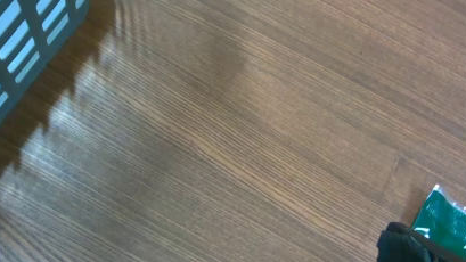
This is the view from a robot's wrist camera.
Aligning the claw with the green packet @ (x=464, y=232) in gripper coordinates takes 23.5 centimeters to the right and 15.7 centimeters down.
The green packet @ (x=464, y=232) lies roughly 32.9 centimeters from the fingertips.
